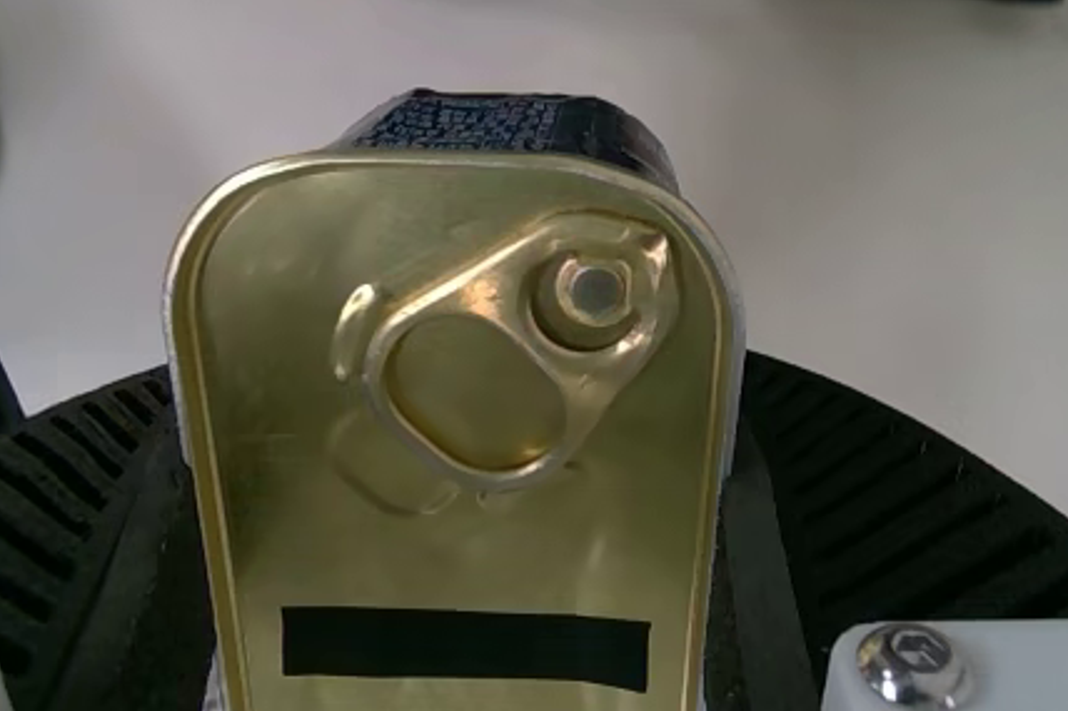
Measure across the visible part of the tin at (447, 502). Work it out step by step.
True size ≈ 5.1 cm
Edges: (200, 502), (717, 502)
Size in pixels = 717 - 200 = 517 px
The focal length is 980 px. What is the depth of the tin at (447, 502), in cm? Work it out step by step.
Depth = focal length × true size / size in pixels = 980 × 5.1 / 517 = 9.7 cm
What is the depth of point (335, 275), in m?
0.09
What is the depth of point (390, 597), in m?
0.10
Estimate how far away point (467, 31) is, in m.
0.25
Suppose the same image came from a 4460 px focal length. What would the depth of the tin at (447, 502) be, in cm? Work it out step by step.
Depth = focal length × true size / size in pixels = 4460 × 5.1 / 517 = 44.0 cm
